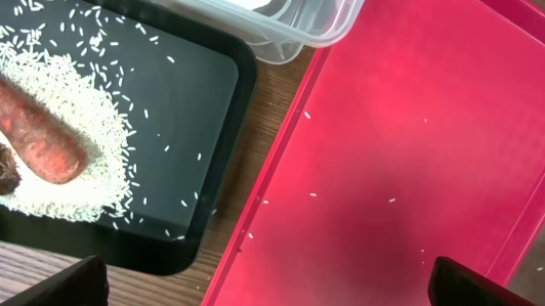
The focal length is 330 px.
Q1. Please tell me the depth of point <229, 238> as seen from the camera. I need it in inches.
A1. 12 in

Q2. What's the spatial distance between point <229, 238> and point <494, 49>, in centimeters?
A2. 30 cm

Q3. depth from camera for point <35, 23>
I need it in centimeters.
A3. 24 cm

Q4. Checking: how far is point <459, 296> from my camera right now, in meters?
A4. 0.08 m

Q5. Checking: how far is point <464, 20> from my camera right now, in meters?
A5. 0.30 m

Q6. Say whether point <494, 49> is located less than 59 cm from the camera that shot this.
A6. yes

